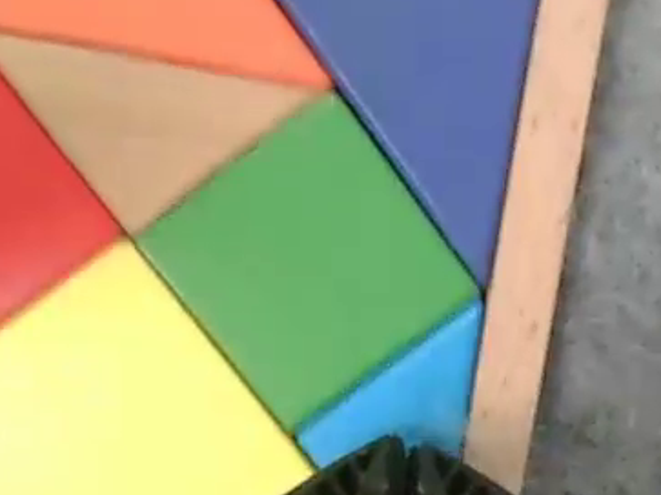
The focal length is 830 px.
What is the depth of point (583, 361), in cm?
13.7
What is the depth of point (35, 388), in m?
0.132
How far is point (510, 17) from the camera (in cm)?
12.8
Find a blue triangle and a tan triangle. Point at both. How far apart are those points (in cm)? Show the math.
Blue triangle: pixel (417, 13), depth ≈ 12.7 cm
Tan triangle: pixel (142, 126), depth ≈ 12.9 cm
Offset across the image ≈ 4.6 cm
Depth offset = 12.9 - 12.7 = 0.2 cm
Distance = sqrt(offset across the image^2 + depth offset^2) = sqrt(4.6^2 + 0.2^2) = 4.6 cm
